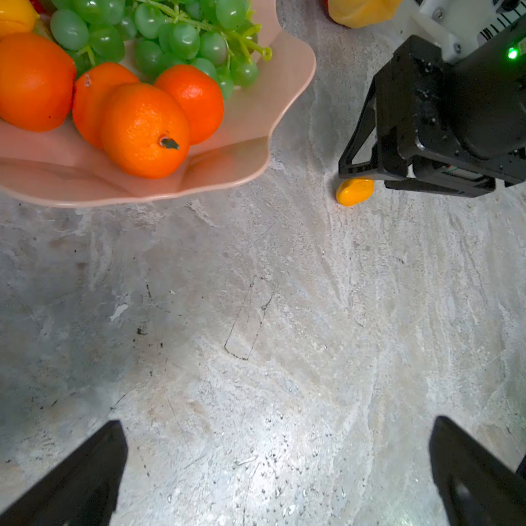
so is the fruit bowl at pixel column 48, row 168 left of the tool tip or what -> Yes
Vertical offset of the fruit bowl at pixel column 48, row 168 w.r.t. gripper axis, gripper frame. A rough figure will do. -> Up by 5cm
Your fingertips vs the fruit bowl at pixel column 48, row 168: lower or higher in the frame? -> Lower
